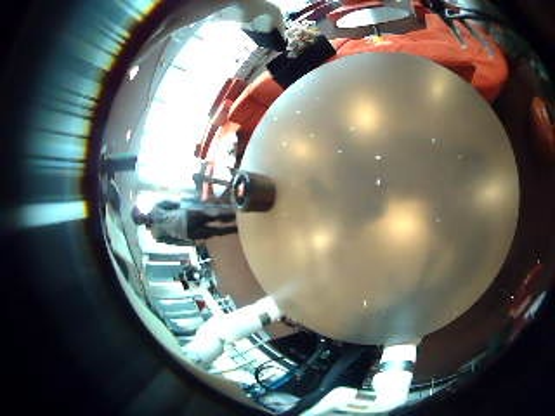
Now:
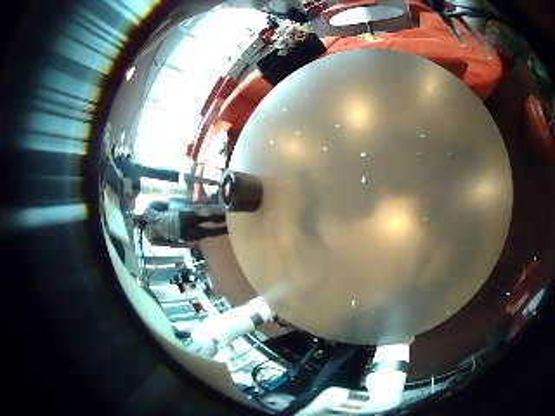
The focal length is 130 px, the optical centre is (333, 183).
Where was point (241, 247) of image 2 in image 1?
[252, 245]
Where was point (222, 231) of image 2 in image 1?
[230, 230]
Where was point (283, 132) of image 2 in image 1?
[296, 134]
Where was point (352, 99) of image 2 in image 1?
[365, 103]
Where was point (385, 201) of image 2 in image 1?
[395, 203]
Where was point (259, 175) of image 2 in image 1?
[272, 176]
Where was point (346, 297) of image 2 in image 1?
[356, 297]
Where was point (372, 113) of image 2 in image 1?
[384, 116]
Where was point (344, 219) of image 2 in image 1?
[356, 219]
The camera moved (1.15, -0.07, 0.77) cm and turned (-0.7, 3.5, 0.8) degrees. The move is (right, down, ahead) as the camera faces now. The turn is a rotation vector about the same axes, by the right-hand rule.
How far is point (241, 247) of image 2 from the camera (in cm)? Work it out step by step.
In image 1: (252, 245)
Lens distortion: too large to triangulate
Depth by eye ~ 38.3 cm
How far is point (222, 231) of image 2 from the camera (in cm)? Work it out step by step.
In image 1: (230, 230)
Lens distortion: too large to triangulate
Depth by eye ~ 186.8 cm
